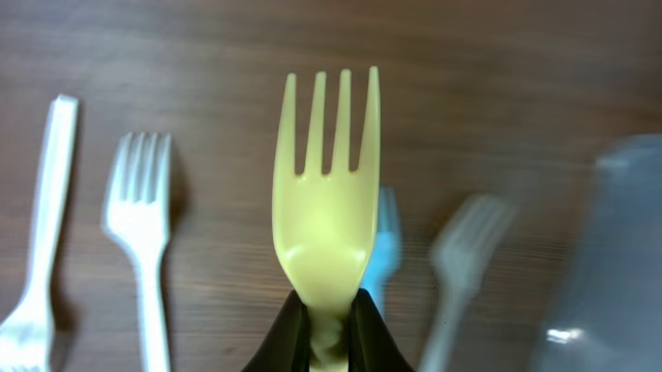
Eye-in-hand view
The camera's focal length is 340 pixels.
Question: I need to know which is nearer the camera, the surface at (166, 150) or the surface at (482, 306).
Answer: the surface at (166, 150)

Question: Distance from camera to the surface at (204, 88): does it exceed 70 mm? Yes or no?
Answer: yes

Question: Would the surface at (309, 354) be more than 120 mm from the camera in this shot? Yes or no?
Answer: no

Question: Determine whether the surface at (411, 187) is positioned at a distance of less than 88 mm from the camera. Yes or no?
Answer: no

